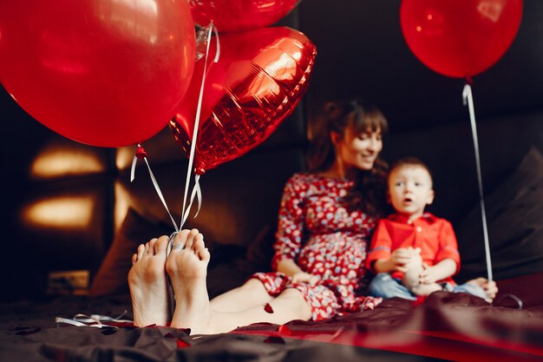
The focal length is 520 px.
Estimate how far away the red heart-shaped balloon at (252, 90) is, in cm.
104.2
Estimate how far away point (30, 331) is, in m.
0.797
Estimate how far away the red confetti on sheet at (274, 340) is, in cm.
65.8
